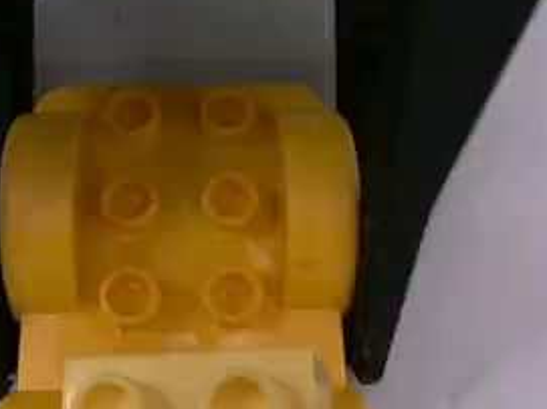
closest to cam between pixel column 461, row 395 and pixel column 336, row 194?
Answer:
Pixel column 336, row 194
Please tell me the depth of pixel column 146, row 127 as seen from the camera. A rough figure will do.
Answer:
0.12 metres
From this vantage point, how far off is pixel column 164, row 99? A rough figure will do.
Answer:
0.13 metres
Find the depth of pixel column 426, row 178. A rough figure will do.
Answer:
0.11 metres
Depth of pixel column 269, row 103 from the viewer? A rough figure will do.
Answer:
0.13 metres
